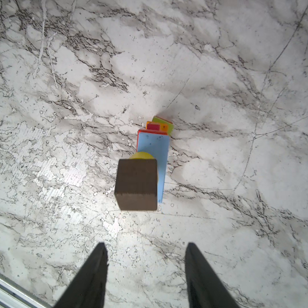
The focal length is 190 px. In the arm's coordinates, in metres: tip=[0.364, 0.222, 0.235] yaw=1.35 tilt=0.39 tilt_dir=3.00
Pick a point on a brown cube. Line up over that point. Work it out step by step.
Brown cube: at (137, 184)
Spot straight below the gripper: (147, 213)
Offset right in the image ≈ -0.006 m
Offset up in the image ≈ 0.023 m
Image right, in the arm's axes = (cos(yaw), sin(yaw)) = (cos(1.35), sin(1.35)) = (0.219, 0.976)
Image up, in the arm's axes = (-sin(yaw), cos(yaw)) = (-0.976, 0.219)
Move = offset right * image right + offset up * image up = -0.006 * (0.219, 0.976) + 0.023 * (-0.976, 0.219) = (-0.024, -0.001) m
Goal = tip + move = (0.364, 0.222) + (-0.024, -0.001) = (0.340, 0.221) m
Distance to move = sqrt((-0.024)^2 + (-0.001)^2) = 0.024 m
Lined up to begin with (within 0.02 m)? 0.024 >= 0.02, so no
